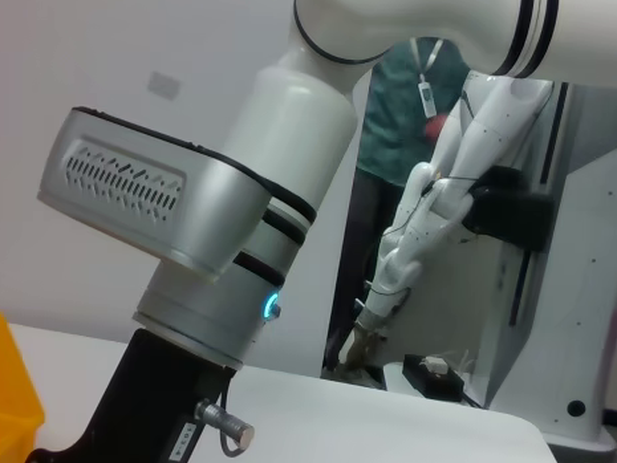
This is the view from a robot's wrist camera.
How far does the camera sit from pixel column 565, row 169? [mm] It's 1966 millimetres away.
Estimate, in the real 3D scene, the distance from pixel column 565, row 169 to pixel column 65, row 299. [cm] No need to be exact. Best guess: 144 centimetres.
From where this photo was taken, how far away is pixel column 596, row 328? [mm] Somewhere near 2033 millimetres.
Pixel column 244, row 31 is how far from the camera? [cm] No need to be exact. About 79 centimetres.
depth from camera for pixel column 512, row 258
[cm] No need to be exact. Depth: 210 centimetres.
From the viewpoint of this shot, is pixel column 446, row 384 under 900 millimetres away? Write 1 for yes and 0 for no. 0
